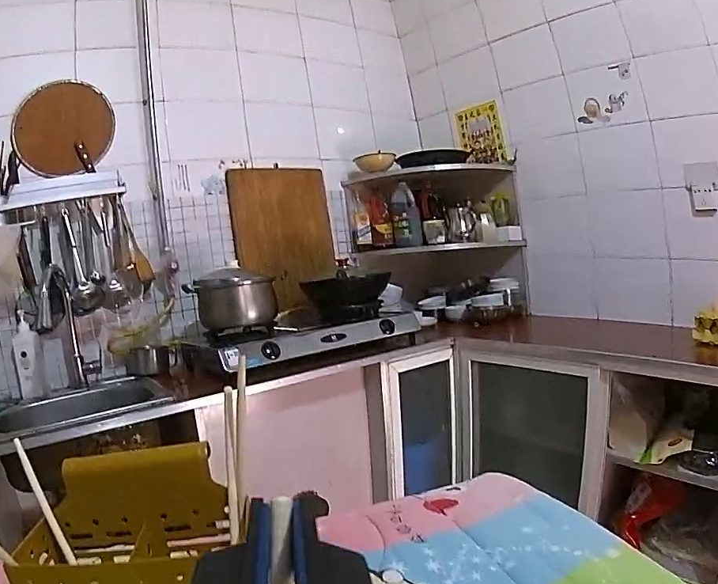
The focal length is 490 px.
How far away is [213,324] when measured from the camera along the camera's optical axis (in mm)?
1376

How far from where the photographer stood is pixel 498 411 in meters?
1.520

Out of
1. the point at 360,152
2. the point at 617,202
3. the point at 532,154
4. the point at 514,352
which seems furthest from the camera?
the point at 360,152

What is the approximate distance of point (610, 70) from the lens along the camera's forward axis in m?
1.555

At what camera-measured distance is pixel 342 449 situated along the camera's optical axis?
1.424 m

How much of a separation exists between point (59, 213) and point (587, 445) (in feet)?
5.717

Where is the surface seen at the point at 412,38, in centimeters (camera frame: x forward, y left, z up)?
(231.1, -32.3, 133.8)

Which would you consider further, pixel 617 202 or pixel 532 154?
pixel 532 154

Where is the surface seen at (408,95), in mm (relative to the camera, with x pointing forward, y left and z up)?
(2386, -282, 1023)

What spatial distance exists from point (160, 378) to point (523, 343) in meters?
1.096

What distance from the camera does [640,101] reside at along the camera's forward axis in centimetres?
148.8

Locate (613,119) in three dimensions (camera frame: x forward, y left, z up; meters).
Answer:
(1.593, -0.975, 0.687)

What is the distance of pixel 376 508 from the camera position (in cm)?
47.9

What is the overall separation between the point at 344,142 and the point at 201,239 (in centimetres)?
81.6

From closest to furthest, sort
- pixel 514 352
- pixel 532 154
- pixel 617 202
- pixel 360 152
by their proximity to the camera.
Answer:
pixel 514 352
pixel 617 202
pixel 532 154
pixel 360 152

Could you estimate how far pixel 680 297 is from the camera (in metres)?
1.478

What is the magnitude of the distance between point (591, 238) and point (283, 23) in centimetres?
156.8

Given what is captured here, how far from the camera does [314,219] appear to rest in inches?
77.47

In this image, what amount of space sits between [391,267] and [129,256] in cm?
112.5

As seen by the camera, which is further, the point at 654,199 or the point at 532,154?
the point at 532,154

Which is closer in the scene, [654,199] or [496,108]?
[654,199]

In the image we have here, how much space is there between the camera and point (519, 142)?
1953 mm

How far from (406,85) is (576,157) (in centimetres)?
101.3
